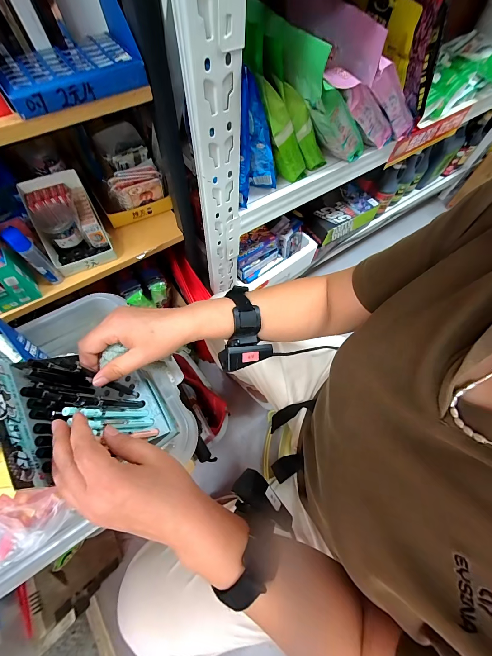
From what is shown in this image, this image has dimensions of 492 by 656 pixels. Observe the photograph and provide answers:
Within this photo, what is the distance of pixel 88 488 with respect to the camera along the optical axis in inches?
8.40

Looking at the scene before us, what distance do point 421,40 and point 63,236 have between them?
0.762 meters

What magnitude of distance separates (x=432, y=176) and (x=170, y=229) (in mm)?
1073

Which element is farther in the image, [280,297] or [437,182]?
[437,182]

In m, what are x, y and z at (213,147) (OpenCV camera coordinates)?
(-0.049, -0.275, 0.409)

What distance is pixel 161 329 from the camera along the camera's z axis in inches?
11.73

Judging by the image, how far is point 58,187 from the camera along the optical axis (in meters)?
0.524

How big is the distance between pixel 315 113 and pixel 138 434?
1.937 ft

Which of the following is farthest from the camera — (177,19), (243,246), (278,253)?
(278,253)

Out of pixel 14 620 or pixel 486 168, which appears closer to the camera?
pixel 14 620

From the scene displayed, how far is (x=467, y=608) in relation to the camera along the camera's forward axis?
0.148 metres

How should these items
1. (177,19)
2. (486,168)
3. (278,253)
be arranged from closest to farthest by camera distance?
(177,19) < (278,253) < (486,168)

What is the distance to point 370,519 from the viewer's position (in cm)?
20.5

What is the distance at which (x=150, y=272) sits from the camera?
2.374 feet

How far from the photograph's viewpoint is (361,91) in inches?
19.24

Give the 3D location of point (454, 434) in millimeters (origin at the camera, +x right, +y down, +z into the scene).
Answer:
(131, 67, 169)

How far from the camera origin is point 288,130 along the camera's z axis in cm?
48.9

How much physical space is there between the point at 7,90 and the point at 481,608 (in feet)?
1.938

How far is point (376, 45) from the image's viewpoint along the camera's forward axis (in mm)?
454

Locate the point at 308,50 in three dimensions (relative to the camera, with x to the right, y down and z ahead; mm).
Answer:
(94, -420, 408)

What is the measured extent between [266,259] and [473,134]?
0.961m

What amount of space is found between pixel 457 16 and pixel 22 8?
123.0 centimetres

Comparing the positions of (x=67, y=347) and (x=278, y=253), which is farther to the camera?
(x=278, y=253)
